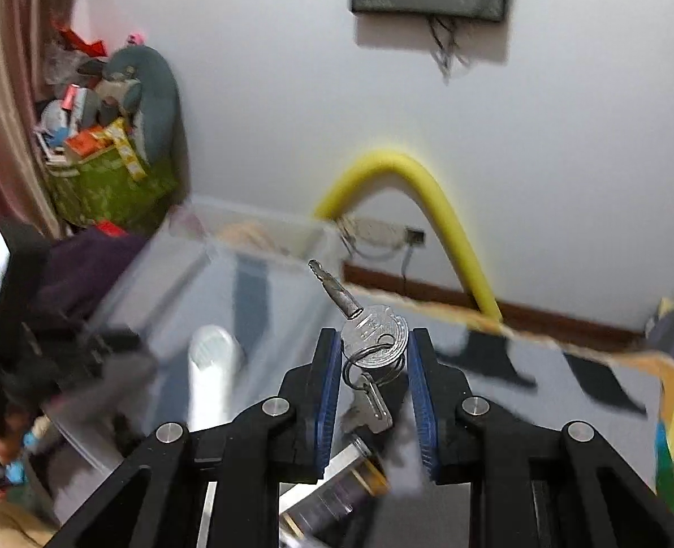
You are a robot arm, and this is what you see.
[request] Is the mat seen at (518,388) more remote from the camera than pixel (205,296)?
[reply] Nope
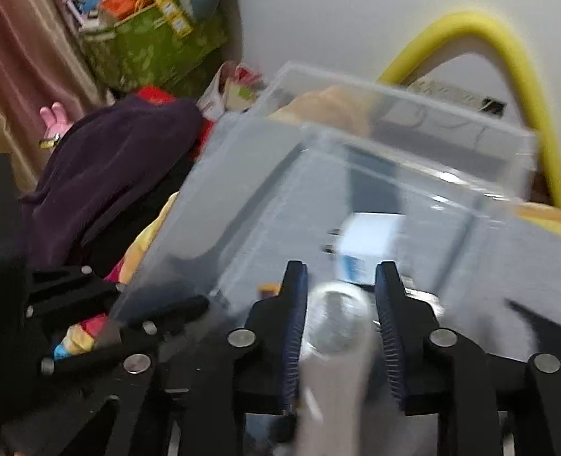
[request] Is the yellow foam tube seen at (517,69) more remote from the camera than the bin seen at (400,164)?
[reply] Yep
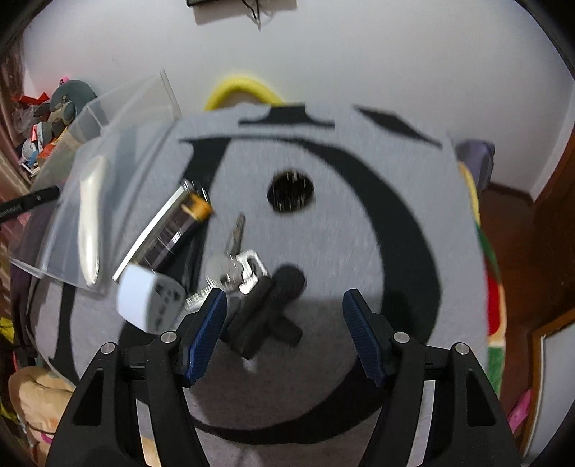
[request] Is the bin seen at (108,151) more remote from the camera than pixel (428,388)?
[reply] Yep
